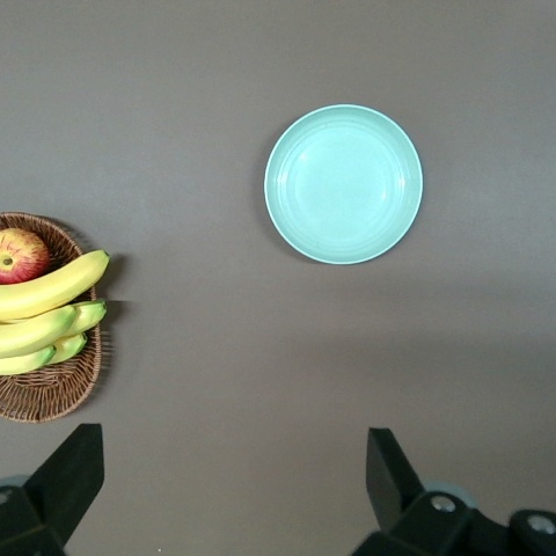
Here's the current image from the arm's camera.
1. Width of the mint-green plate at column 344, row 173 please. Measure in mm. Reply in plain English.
To fit around the mint-green plate at column 344, row 173, the fingers should spread 197 millimeters.
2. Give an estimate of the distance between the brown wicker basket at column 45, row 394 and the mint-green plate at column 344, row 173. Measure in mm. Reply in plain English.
distance from the brown wicker basket at column 45, row 394 to the mint-green plate at column 344, row 173 is roughly 501 millimeters
